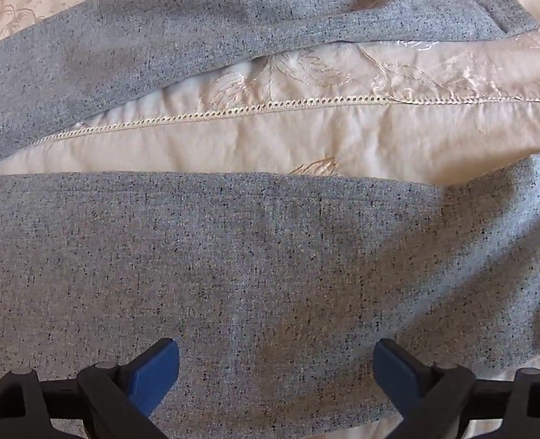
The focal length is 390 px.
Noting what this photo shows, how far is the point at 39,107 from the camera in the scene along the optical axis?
0.322 m

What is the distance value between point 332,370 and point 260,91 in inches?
8.20

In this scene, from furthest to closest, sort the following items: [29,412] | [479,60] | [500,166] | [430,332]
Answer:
1. [479,60]
2. [500,166]
3. [430,332]
4. [29,412]

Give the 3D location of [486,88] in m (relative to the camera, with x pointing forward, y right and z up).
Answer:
(0.273, 0.178, 0.113)

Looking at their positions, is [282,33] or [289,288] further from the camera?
[282,33]

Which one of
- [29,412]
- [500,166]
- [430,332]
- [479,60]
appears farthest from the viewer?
[479,60]

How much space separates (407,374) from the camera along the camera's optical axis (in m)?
0.106

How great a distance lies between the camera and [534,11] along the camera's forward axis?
301mm

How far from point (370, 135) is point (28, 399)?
0.257 metres

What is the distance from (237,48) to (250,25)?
3.2cm

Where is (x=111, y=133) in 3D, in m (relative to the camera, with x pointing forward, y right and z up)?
(0.299, -0.132, 0.073)

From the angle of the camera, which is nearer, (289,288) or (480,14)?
(289,288)

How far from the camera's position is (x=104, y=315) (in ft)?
0.814

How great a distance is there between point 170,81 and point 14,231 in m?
0.183

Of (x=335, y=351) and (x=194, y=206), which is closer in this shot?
(x=335, y=351)

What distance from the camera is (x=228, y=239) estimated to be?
0.838 ft

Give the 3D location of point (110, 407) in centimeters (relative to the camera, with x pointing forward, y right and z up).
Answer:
(7.4, -3.6, -4.1)

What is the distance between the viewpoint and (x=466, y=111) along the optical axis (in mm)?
268

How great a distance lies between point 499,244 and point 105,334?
0.276 meters

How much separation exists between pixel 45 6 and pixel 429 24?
450 millimetres

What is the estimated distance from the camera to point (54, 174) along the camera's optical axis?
0.283 m

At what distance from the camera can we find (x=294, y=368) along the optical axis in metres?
0.224

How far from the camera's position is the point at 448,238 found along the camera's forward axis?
0.234 m
